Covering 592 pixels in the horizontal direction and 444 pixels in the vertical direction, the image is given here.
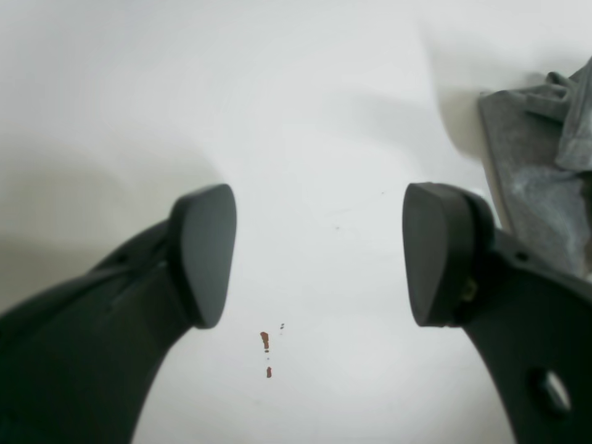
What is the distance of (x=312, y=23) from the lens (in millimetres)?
241

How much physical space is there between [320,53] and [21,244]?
8.21 inches

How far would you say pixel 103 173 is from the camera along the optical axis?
19.3cm

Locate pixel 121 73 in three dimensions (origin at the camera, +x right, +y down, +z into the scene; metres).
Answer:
(-0.102, -0.088, 0.209)

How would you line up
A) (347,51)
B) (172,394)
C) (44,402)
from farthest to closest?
(347,51), (172,394), (44,402)

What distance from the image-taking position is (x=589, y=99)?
0.200 metres

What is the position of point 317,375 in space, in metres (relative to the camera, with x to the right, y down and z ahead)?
(0.012, 0.086, 0.187)

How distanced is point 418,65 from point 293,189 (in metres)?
0.144

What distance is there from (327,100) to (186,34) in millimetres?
98

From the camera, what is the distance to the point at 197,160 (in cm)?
20.3

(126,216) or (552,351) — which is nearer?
(552,351)

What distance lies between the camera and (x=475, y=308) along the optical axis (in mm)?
77

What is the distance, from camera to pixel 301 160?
0.704ft

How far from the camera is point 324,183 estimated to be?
214 millimetres

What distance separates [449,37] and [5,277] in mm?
330

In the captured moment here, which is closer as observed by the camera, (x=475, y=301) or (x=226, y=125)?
(x=475, y=301)

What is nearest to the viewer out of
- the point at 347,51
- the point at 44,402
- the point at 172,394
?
the point at 44,402

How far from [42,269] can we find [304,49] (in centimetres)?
20.3

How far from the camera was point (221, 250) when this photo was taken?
0.105m

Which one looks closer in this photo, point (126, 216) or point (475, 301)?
point (475, 301)

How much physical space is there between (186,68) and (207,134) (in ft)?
0.153

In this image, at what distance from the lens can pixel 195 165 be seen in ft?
0.665

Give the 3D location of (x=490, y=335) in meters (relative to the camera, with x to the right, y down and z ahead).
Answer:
(0.046, 0.027, 0.074)
